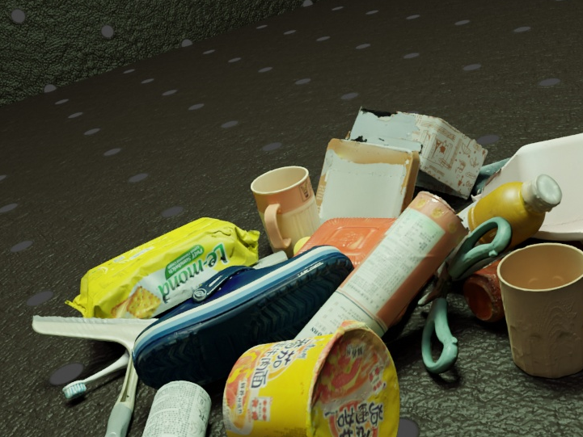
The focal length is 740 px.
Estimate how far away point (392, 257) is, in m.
0.73
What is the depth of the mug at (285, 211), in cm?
103.3
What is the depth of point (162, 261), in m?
0.95
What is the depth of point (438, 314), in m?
0.75
